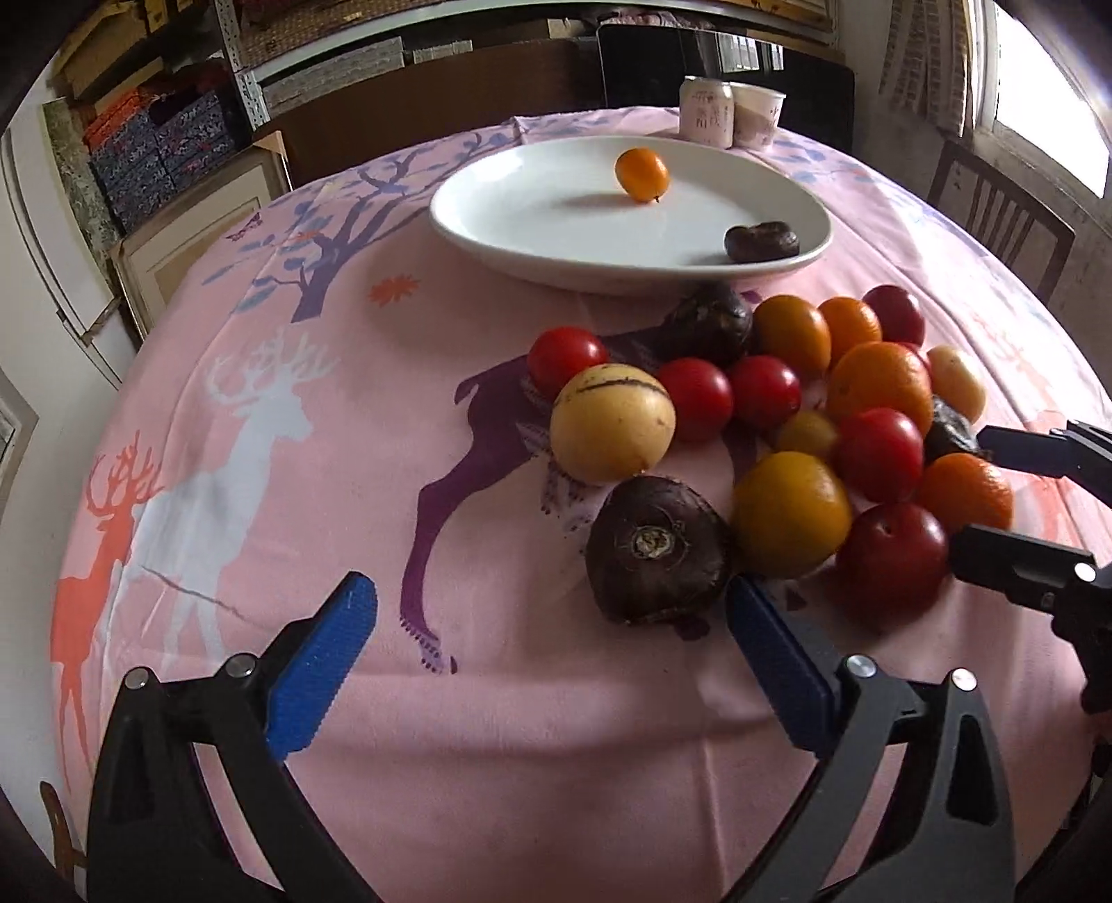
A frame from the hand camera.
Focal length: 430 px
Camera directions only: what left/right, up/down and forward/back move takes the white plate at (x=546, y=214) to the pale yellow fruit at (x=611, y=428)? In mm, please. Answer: right 20 mm / down 157 mm / back 138 mm
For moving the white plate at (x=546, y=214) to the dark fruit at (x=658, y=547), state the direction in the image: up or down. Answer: down
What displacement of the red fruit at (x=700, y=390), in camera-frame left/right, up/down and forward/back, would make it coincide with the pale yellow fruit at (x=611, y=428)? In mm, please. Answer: left 33 mm / down 14 mm / back 16 mm
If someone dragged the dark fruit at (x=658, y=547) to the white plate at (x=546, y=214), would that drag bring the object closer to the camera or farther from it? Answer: farther
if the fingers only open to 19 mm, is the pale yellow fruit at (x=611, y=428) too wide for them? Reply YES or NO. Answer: YES
